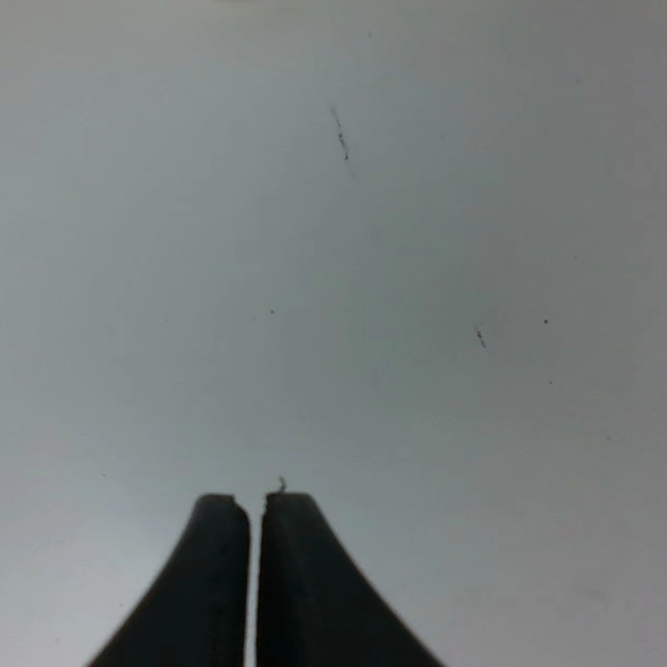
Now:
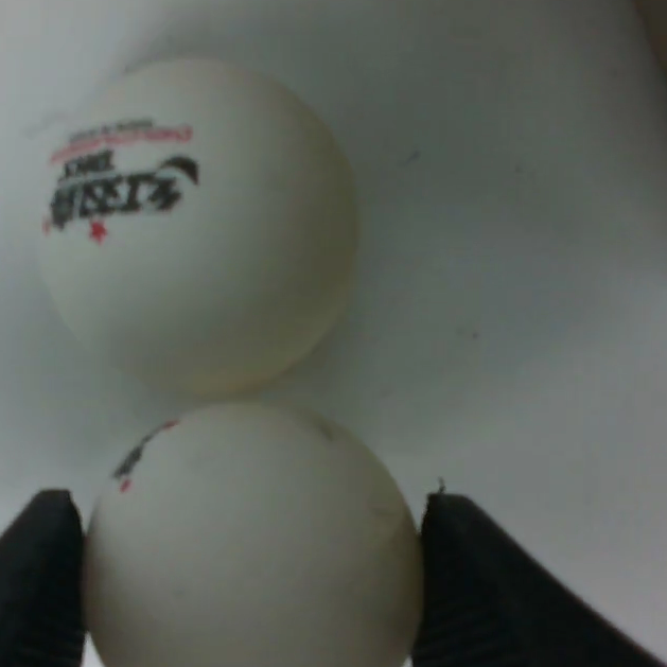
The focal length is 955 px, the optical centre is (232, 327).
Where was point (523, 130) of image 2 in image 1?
out of view
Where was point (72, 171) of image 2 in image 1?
out of view
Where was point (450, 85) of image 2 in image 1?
out of view
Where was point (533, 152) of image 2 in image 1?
out of view
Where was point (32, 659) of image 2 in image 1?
on the gripper
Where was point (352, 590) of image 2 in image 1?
out of view
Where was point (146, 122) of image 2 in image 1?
out of view
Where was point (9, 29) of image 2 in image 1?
out of view
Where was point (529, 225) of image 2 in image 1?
out of view
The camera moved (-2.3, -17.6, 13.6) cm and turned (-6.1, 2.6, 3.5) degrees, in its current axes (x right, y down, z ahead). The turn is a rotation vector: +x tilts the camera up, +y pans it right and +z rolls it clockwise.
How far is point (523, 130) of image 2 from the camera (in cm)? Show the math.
Match in image 1: out of view, so can't triangulate
Estimated depth ≈ 13.9 cm
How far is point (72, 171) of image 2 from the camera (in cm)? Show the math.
Match in image 1: out of view, so can't triangulate
Estimated depth ≈ 10.3 cm
